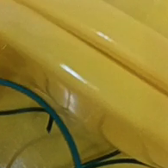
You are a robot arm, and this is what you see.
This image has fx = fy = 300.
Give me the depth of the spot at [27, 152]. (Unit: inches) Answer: Roughly 5.5in from the viewpoint.
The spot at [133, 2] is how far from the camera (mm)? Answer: Close to 153mm.
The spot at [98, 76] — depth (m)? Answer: 0.067m or so.
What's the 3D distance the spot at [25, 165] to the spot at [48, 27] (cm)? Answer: I get 8.8cm.
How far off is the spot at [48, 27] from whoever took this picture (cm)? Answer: I'd estimate 7.0cm.
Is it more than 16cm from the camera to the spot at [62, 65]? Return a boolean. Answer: false
